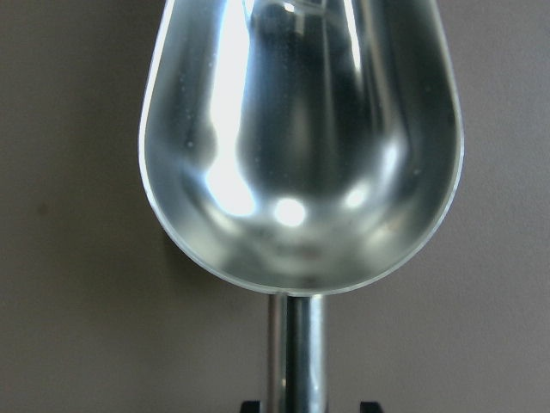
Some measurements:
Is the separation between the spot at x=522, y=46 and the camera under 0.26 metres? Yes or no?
Yes.
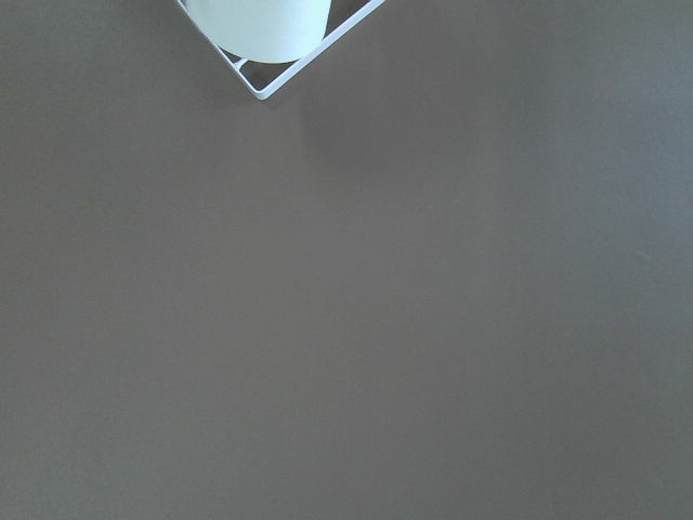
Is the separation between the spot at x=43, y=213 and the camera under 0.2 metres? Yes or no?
No.
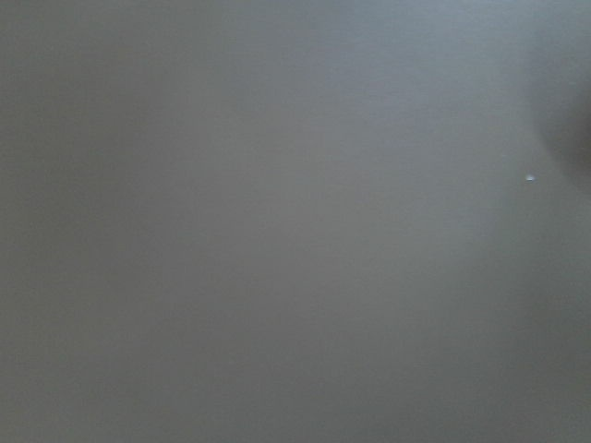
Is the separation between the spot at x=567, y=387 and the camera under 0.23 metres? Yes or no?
No.
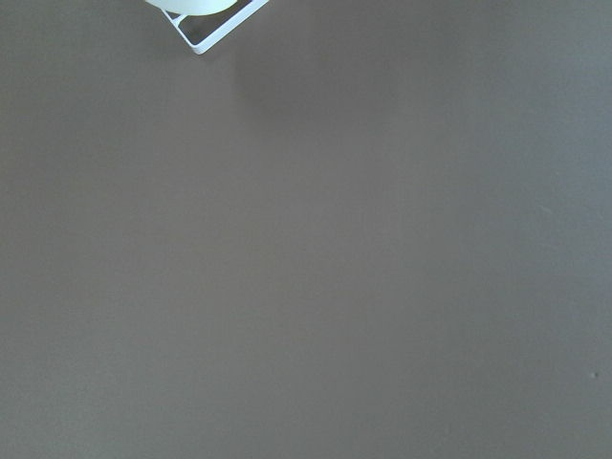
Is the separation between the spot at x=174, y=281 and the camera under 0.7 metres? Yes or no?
Yes.
